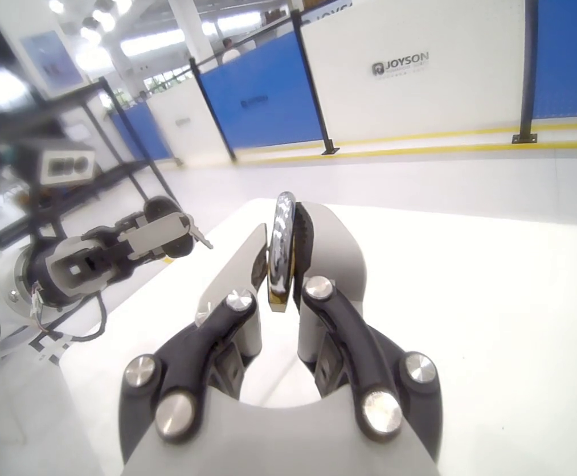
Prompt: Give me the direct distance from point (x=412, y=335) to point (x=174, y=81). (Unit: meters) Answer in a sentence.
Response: Measured in 3D, the distance from point (x=412, y=335) to point (x=174, y=81) is 3.74 m.

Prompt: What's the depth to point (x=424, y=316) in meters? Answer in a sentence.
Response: Point (x=424, y=316) is at a depth of 0.35 m.

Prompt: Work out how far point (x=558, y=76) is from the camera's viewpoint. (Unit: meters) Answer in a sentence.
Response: The camera sees point (x=558, y=76) at a depth of 1.38 m.

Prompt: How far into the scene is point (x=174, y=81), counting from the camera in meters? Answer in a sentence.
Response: The camera is separated from point (x=174, y=81) by 3.14 m.

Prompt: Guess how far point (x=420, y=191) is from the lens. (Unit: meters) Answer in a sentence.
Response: In camera coordinates, point (x=420, y=191) has a depth of 1.62 m.

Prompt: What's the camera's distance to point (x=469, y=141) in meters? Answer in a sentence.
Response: Along the camera's viewing axis, point (x=469, y=141) is 1.82 m out.

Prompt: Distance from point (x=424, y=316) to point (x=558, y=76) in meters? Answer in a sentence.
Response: Measured in 3D, the distance from point (x=558, y=76) to point (x=424, y=316) is 1.97 m.

